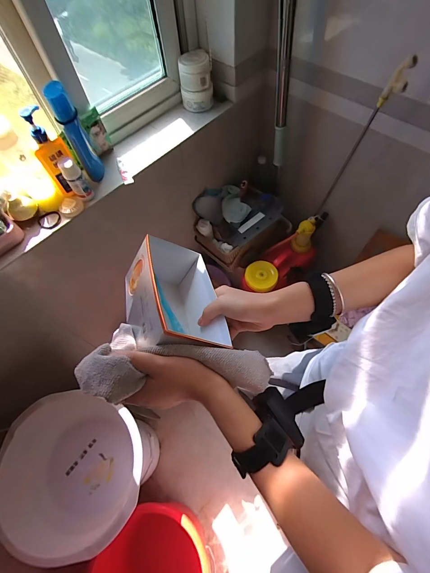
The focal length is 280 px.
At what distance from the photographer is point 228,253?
40.87 inches

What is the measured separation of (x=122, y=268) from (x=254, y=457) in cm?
88.0

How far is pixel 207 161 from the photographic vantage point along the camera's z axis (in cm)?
94.8

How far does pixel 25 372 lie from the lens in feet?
2.91

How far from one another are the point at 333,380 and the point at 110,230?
0.83 m

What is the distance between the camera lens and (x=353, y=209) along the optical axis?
3.396 feet

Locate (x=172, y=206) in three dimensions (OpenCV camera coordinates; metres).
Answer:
(-0.149, -0.278, 0.980)

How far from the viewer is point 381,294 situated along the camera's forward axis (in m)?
0.35

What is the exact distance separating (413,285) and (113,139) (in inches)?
32.06

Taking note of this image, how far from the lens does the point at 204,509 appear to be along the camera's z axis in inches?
44.09

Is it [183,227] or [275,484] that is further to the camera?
[183,227]

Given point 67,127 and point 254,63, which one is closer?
point 67,127

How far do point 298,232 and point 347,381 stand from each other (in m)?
0.80

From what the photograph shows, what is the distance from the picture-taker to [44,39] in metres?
0.56

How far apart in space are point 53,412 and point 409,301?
985 mm

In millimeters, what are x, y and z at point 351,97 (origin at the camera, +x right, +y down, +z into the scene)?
(370, -513, 762)

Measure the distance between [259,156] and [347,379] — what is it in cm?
96.3

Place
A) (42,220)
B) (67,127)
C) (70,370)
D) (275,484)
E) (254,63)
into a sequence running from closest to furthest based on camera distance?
(275,484) → (67,127) → (42,220) → (254,63) → (70,370)

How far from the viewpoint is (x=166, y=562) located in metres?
1.15

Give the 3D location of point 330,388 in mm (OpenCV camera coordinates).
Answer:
(140, 124, 342)

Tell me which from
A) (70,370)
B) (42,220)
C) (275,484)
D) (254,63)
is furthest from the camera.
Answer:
(70,370)

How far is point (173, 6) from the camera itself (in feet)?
2.38

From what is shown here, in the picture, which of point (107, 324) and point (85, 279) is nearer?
point (85, 279)
